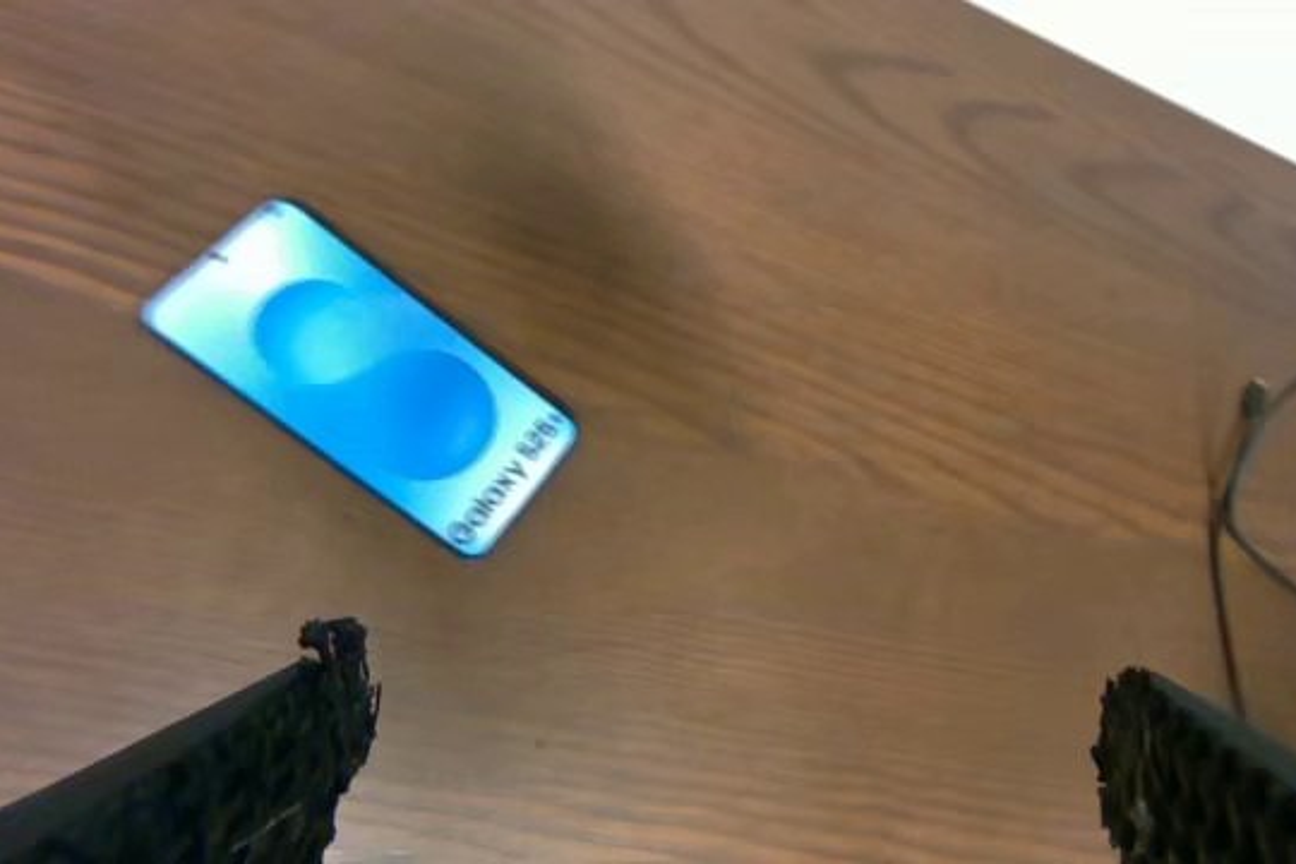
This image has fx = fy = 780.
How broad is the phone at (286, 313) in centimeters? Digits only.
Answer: 7.4
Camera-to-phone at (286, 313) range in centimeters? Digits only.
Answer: 31.0
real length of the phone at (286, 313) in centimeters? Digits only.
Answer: 15.8
